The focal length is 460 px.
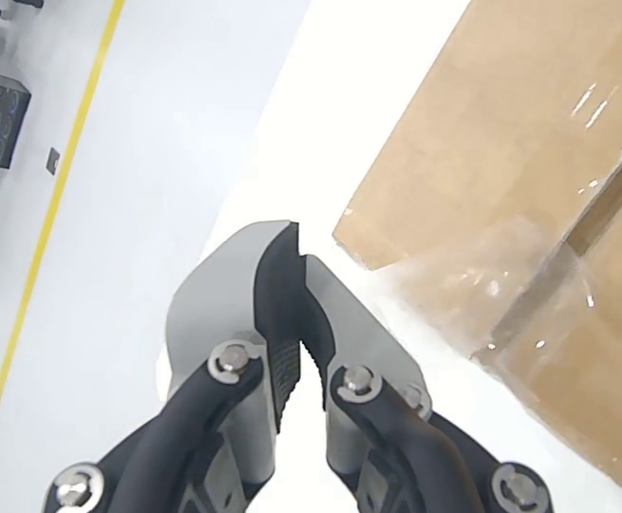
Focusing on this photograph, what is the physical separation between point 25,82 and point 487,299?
9.553 ft

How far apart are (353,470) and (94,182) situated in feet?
6.801

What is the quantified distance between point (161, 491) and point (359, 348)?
4.8 centimetres

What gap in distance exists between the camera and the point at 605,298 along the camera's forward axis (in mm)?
204

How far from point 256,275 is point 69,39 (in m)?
2.575

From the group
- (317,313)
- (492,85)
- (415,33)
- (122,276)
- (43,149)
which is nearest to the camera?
(317,313)

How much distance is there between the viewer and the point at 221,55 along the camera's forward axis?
1508 millimetres

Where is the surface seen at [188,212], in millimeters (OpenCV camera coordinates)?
(-418, -151, 1545)

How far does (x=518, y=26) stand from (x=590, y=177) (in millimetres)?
89

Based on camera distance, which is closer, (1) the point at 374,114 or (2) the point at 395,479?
(2) the point at 395,479

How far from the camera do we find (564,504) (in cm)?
34.2

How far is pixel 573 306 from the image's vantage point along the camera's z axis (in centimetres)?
20.9

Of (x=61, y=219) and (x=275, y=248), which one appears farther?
(x=61, y=219)

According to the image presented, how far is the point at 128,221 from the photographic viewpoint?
174.2 centimetres

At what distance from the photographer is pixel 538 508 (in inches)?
2.80

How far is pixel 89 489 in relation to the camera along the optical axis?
7.1 centimetres

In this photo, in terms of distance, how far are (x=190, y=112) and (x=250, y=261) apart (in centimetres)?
160.8

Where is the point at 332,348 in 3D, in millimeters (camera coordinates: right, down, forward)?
(5, 20, 100)

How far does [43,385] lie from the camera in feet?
6.732

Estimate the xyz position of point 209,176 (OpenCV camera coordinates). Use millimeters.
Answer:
(-335, -265, 1496)

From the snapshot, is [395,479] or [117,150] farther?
[117,150]

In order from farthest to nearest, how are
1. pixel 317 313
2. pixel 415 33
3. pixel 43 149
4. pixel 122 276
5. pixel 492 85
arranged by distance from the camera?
pixel 43 149 > pixel 122 276 > pixel 415 33 > pixel 492 85 > pixel 317 313

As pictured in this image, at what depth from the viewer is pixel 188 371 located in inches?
3.60
